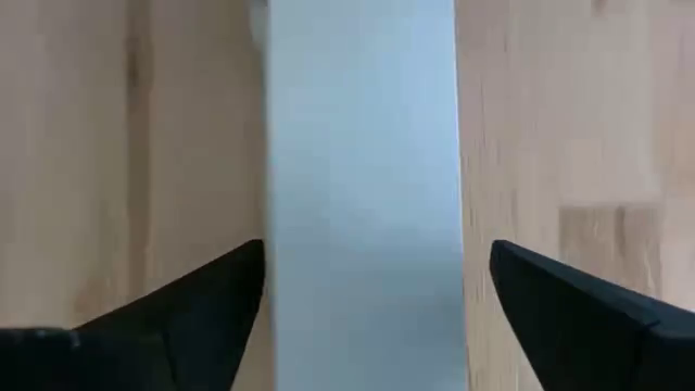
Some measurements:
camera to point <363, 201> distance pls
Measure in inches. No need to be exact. approx. 3 in
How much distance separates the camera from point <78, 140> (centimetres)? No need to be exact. approx. 13 cm
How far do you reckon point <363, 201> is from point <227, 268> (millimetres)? approx. 34 mm
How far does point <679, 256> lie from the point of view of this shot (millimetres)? approx. 145 mm
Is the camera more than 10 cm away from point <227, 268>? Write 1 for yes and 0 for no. 0
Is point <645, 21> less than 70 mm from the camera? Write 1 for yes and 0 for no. 0
